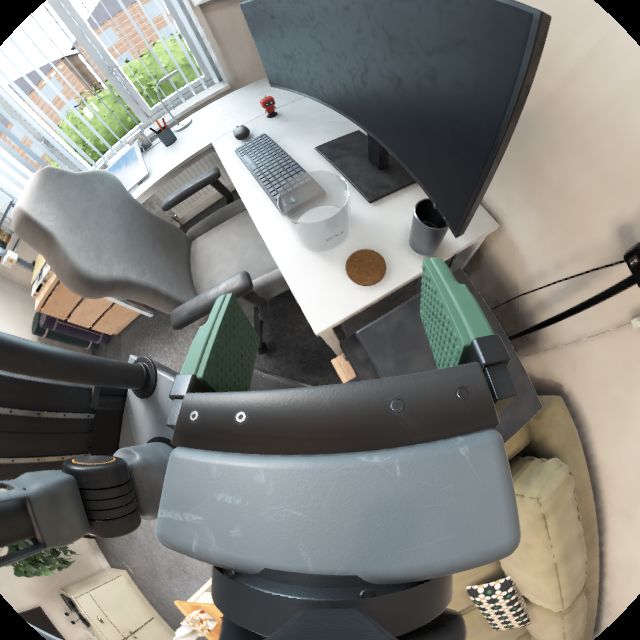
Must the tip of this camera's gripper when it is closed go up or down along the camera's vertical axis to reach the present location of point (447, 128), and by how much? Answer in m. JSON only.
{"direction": "up", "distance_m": 0.251}

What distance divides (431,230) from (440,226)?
0.088 metres

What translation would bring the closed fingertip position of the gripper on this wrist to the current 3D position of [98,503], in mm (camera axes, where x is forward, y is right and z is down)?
(46, -297, 250)

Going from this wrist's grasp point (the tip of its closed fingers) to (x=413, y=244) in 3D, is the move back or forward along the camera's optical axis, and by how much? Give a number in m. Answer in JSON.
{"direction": "forward", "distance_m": 0.383}

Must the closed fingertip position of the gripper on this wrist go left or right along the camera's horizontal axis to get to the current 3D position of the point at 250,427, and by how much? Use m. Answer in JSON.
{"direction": "left", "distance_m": 0.025}

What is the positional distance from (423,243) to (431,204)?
0.282ft

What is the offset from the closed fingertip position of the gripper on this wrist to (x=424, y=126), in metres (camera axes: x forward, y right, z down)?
(0.157, 0.155, -0.290)

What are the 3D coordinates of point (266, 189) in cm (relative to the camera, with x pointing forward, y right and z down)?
(63.4, -14.9, -36.4)

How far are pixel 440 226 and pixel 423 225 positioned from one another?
9.5cm

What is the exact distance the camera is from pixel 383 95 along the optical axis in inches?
12.73

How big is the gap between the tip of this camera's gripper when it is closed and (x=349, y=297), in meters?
0.406

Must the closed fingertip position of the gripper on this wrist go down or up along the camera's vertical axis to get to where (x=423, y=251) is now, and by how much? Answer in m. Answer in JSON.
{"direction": "up", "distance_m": 0.141}

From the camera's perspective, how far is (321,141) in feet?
2.240

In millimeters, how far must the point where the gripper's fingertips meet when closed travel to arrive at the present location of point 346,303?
401

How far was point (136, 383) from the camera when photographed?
389 millimetres

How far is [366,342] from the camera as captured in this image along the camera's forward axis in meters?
0.518

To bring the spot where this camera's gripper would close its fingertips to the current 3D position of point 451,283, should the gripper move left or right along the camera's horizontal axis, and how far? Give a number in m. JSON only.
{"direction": "right", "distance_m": 0.048}

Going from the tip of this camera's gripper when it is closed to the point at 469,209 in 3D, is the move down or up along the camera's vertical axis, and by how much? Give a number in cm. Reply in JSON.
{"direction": "up", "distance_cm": 15.0}

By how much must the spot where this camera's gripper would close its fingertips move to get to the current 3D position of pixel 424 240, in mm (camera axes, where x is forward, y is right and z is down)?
(338, 207, -153)

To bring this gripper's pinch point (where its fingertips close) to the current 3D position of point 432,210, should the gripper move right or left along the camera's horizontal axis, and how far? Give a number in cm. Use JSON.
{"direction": "right", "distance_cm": 23.3}
